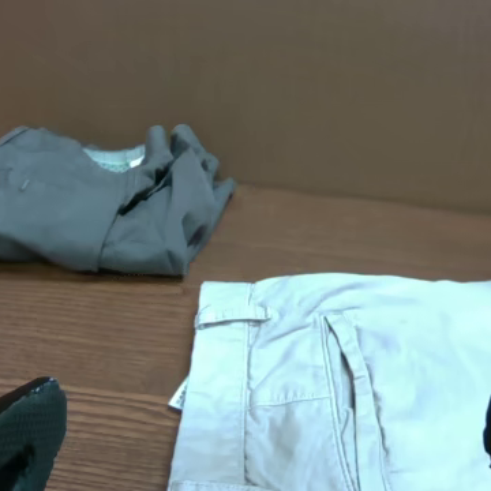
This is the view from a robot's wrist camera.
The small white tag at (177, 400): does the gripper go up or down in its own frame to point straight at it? Move the gripper down.
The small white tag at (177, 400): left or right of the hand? Hmm, left.
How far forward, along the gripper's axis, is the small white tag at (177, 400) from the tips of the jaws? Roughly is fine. It's 0.14 m.
